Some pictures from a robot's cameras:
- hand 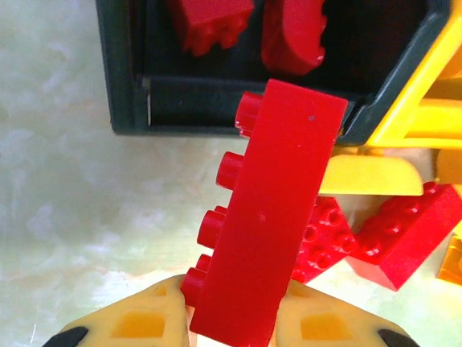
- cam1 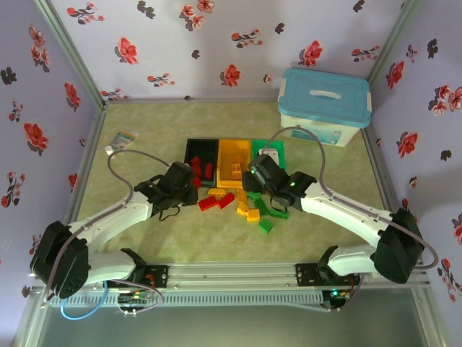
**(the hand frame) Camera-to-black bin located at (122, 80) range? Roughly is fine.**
The black bin located at (122, 80) sits about 11 cm away.

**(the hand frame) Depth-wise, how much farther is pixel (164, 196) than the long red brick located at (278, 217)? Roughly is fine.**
Roughly 9 cm farther from the camera.

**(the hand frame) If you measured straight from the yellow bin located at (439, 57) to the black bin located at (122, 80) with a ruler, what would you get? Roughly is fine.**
They're about 12 cm apart.

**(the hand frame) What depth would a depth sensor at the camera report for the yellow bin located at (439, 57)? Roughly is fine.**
It's about 12 cm away.

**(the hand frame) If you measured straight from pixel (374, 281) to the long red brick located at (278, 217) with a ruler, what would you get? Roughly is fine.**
Best guess: 13 cm.

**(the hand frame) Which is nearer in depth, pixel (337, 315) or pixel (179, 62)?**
The closer one is pixel (337, 315).

